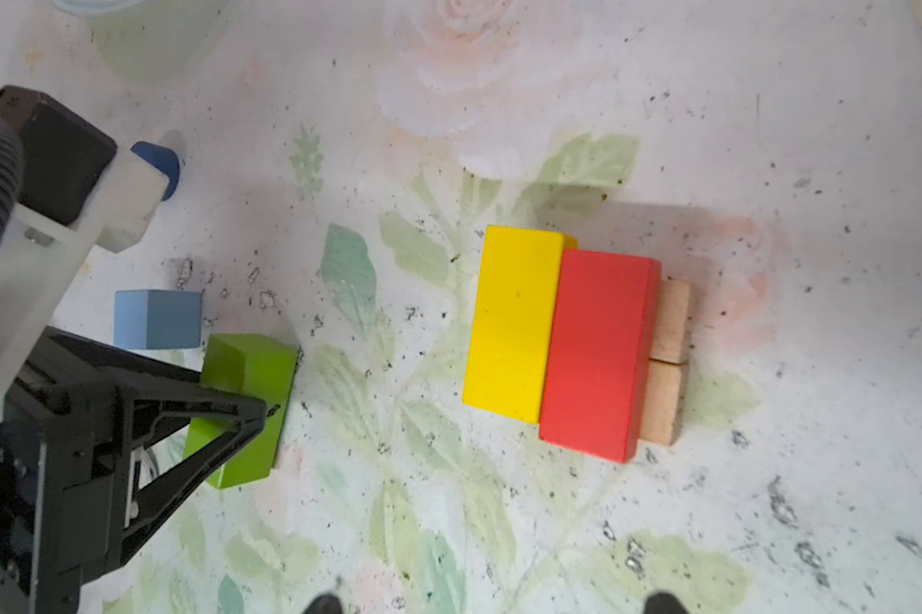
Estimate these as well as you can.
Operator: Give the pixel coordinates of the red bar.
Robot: [600, 353]
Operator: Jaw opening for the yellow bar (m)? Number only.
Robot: 0.028
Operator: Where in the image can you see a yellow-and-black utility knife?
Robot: not found
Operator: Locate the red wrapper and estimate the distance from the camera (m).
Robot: not in view
